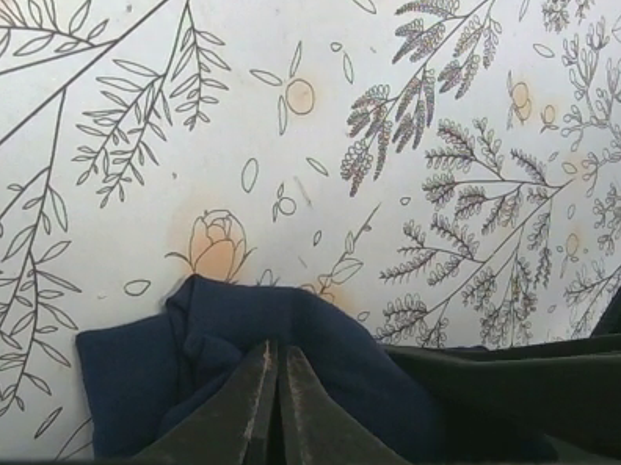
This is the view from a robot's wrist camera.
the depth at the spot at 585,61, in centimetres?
25.0 cm
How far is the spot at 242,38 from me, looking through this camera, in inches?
5.9 in
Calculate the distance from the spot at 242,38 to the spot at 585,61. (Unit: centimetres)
16.1 cm
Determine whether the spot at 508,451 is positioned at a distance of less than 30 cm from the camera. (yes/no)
Yes
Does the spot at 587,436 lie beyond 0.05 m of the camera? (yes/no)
Yes
